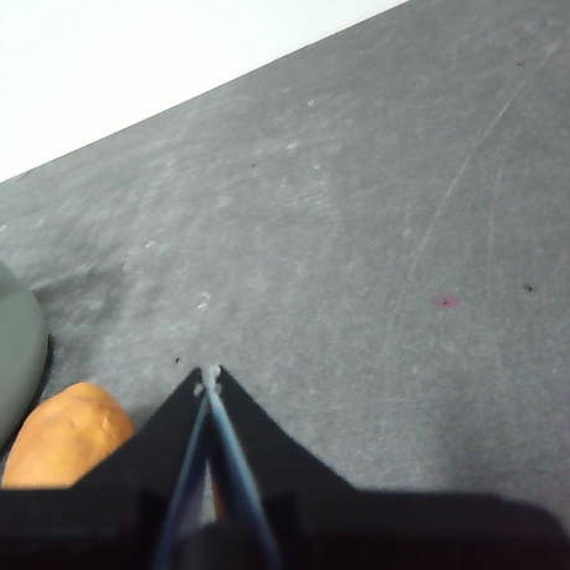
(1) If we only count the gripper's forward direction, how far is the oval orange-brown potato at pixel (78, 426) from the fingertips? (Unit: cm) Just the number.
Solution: 10.0
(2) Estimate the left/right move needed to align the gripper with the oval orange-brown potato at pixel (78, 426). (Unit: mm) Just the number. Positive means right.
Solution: -61
